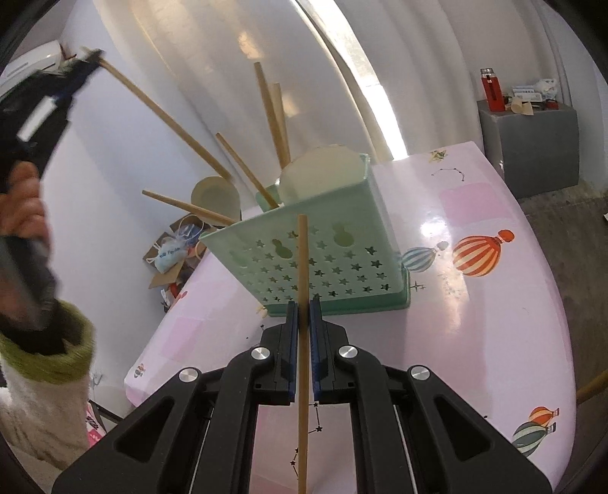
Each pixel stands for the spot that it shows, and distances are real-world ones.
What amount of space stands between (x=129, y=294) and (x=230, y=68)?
1.42 meters

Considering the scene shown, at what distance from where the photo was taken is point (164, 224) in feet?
4.59

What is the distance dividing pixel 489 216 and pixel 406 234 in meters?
0.12

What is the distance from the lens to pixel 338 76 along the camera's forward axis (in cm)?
79.5

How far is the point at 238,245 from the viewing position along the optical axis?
0.708ft

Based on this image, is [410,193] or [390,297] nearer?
[390,297]

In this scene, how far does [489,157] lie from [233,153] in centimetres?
111.5

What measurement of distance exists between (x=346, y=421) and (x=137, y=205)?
1654mm

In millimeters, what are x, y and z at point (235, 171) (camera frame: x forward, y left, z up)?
(1301, 394, 467)

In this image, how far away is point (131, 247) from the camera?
1197 mm

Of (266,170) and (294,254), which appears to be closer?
(294,254)

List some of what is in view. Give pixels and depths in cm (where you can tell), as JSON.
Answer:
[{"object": "pink table", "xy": [494, 304], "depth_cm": 15.4}, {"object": "basket", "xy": [323, 250], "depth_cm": 18.9}, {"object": "grey cabinet", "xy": [531, 144]}]

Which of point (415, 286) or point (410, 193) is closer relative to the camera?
point (415, 286)

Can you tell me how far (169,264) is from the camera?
1.12 meters

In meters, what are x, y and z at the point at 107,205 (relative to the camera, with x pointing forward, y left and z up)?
(1.074, 1.226, 0.284)

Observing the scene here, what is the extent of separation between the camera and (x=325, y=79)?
32.42 inches

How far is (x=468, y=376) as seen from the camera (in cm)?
12.7

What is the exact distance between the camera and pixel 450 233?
0.797 feet
